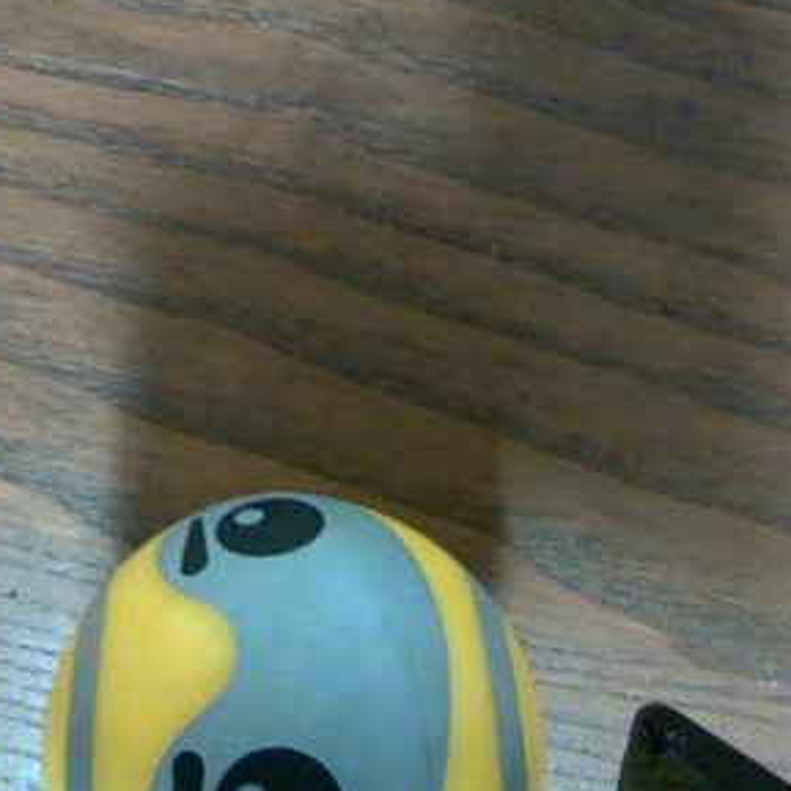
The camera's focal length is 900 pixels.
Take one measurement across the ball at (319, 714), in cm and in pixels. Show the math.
Actual size ≈ 5.2 cm
Edge pixels: (48, 714), (536, 714)
Size in the image = 536 - 48 = 488 px
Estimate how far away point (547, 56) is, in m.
0.129
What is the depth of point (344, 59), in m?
0.131
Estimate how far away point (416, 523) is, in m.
0.135
